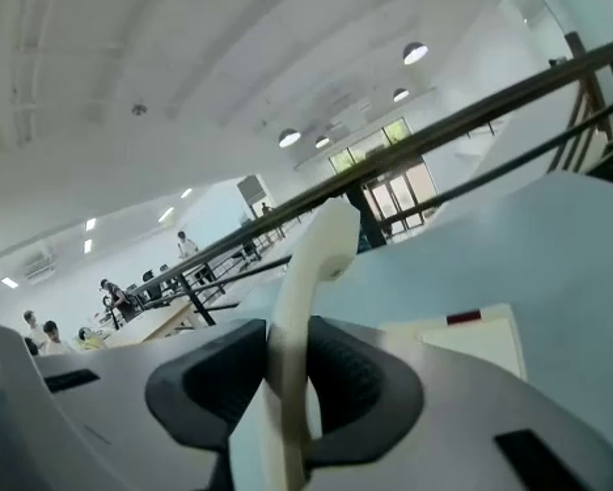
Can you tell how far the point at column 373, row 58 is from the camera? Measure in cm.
Depth: 380.4 cm.
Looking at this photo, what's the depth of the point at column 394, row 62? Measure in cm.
Depth: 394.3 cm.
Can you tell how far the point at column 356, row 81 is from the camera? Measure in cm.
466.2 cm from the camera.
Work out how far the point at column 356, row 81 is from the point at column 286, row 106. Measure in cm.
Somewhere around 232.2 cm.
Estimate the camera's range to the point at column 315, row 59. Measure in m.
It's about 3.333 m away.
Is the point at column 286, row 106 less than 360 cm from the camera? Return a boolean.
false
